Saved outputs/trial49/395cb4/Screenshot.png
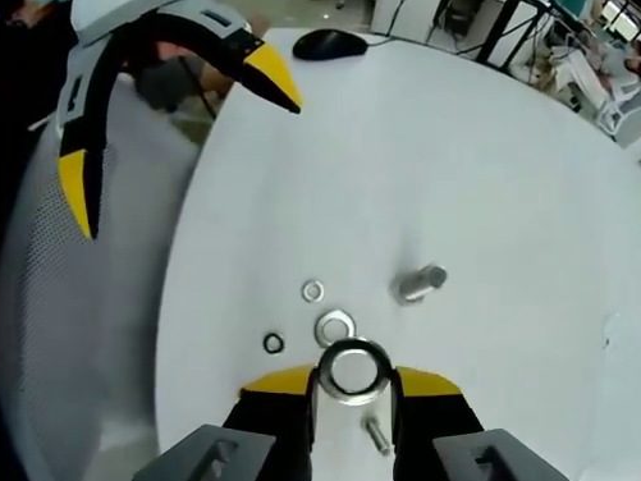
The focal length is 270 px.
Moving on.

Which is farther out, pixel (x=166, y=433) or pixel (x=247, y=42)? Pixel (x=166, y=433).
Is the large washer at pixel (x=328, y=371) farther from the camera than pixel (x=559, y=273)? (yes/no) No.
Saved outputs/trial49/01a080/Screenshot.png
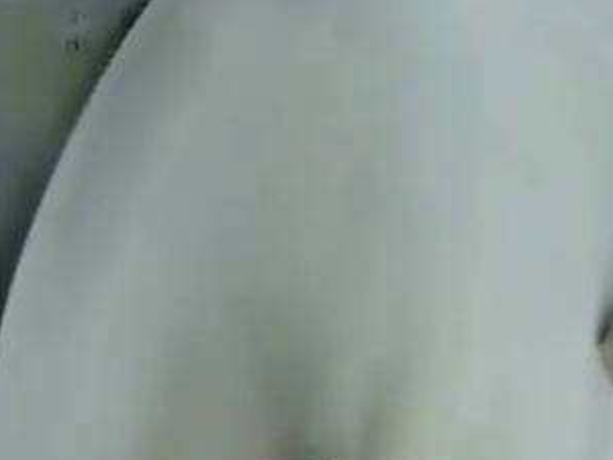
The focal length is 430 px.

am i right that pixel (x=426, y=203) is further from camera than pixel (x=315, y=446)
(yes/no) Yes.
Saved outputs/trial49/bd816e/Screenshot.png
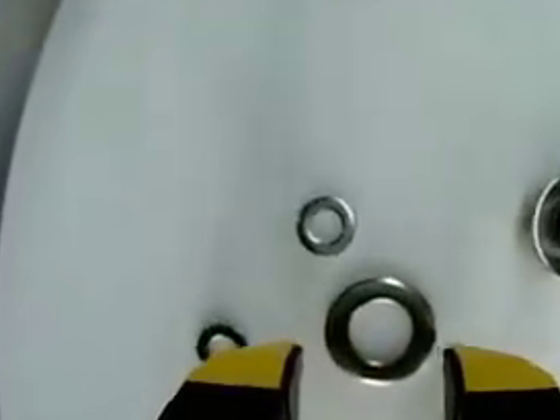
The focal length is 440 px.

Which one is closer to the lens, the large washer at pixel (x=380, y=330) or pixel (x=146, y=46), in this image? The large washer at pixel (x=380, y=330).
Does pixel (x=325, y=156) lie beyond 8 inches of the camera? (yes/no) No.
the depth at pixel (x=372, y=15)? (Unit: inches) 5.6 inches.
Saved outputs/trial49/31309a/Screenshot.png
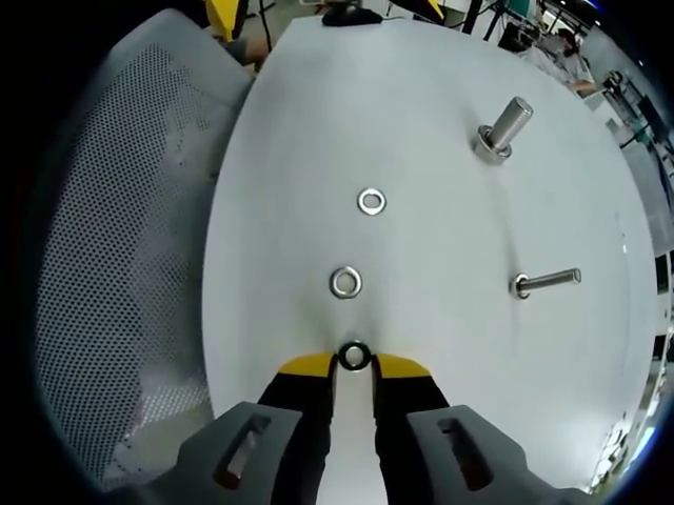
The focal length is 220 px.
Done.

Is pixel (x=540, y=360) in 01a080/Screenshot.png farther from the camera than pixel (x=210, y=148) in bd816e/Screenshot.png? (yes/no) No.
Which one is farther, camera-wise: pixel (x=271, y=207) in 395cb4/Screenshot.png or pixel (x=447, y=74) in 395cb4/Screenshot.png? Pixel (x=447, y=74) in 395cb4/Screenshot.png.
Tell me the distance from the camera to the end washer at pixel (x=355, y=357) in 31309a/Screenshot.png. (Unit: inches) 4.7 inches.
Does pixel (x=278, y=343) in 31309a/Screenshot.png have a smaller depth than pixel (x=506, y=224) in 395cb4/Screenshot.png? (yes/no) Yes.
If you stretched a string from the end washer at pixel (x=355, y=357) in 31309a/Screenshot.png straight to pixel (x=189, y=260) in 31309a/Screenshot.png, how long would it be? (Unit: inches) 5.4 inches.
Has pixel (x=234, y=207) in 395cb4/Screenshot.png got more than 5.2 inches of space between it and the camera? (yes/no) Yes.
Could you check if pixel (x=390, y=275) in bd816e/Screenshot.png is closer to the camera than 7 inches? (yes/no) Yes.
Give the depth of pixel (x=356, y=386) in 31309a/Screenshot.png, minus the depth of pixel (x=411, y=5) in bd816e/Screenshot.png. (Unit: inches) -1.0 inches.
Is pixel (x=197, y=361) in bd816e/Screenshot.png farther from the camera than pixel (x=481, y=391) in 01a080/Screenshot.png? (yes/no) Yes.
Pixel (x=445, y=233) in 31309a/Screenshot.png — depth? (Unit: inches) 5.3 inches.
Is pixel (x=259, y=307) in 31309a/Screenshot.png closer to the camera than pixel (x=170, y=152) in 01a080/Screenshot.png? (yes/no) Yes.
